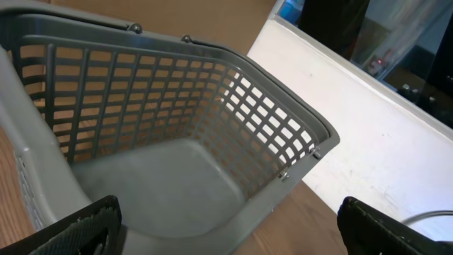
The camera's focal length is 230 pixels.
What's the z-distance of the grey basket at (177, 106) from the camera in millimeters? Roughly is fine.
The depth is 486 mm.
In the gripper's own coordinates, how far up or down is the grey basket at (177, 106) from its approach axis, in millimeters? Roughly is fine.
Move 101 mm down.
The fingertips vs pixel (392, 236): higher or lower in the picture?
In the picture, the fingertips appear higher than pixel (392, 236).
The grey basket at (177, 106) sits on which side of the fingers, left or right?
Left, judging by the image.
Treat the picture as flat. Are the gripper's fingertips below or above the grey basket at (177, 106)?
The gripper's fingertips appear below the grey basket at (177, 106) in the picture.
